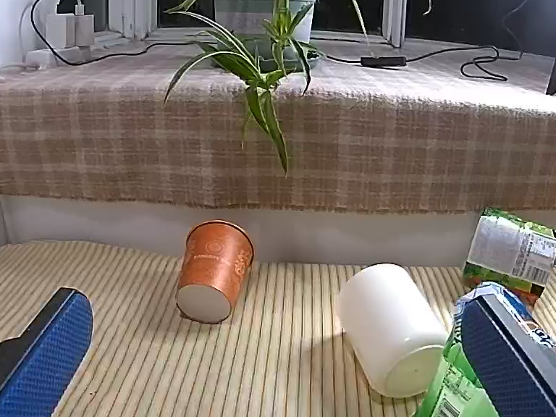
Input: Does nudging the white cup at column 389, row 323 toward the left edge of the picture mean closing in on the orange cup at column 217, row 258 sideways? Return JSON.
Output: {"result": "yes"}
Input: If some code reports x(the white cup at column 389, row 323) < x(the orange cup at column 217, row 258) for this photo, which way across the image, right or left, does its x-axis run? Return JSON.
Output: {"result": "left"}
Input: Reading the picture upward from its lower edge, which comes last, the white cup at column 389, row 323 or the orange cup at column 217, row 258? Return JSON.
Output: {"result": "the orange cup"}
